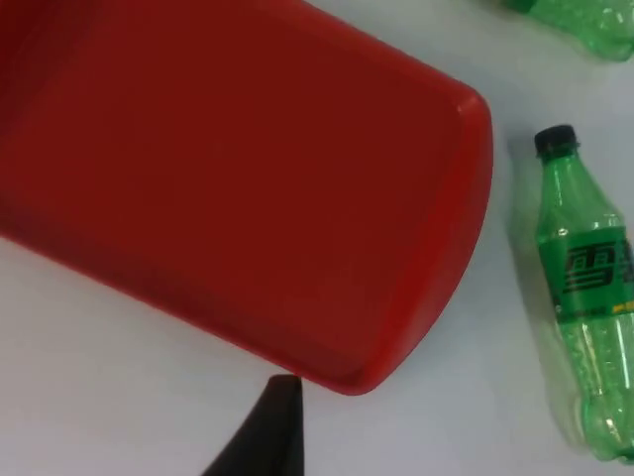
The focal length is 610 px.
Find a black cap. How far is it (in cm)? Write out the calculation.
Location: (556, 141)
Endpoints: (552, 127), (559, 155)
Size in pixels = sqrt((559 - 552)**2 + (155 - 127)**2) = 29 px
Physical size ~ 2.2 cm
Depth = focal length * physical size / size in pixels = 610 * 2.2 / 29 = 46.3 cm
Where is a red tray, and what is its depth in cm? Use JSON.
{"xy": [241, 163], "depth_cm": 44.1}
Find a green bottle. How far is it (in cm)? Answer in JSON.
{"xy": [581, 240], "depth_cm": 42.0}
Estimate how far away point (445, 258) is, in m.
0.43
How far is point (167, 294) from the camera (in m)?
0.41
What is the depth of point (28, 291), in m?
0.40
